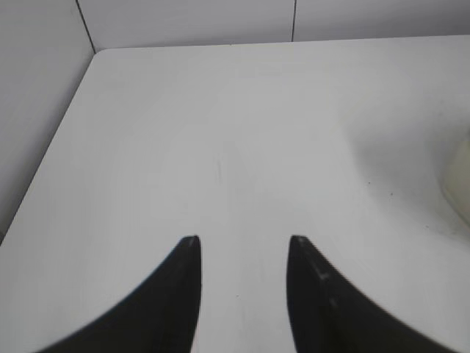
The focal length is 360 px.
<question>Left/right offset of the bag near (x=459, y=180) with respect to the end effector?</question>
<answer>Maybe 0.242m right.</answer>
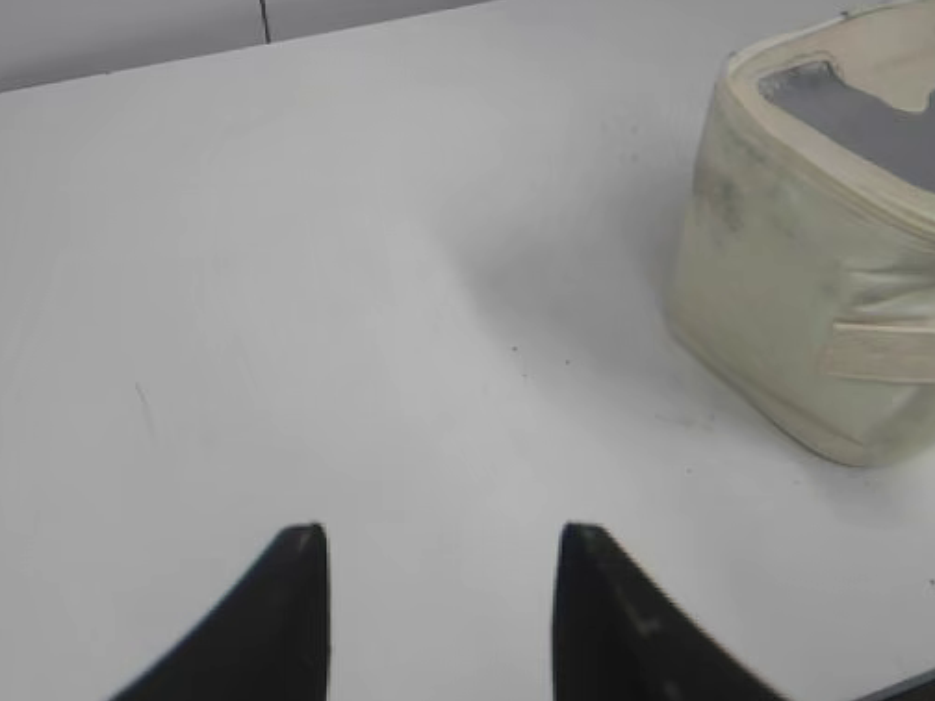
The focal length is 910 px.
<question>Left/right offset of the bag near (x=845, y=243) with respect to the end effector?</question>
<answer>Maybe 0.157m right.</answer>
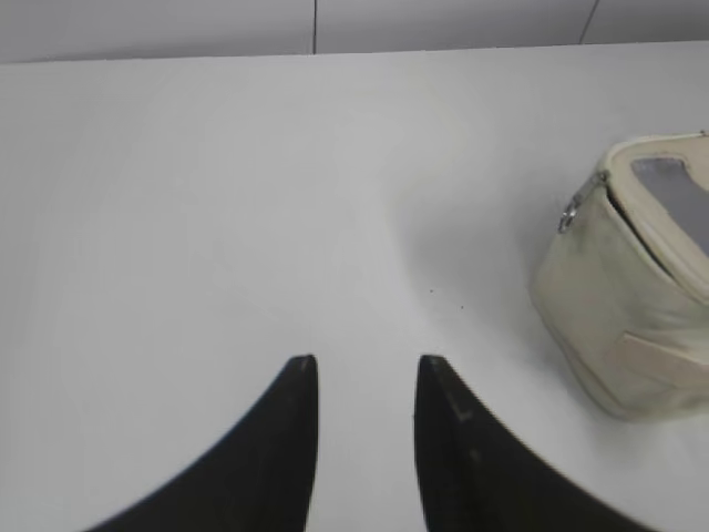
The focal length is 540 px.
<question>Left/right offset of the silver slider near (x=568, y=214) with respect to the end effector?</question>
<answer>Maybe 0.144m right.</answer>
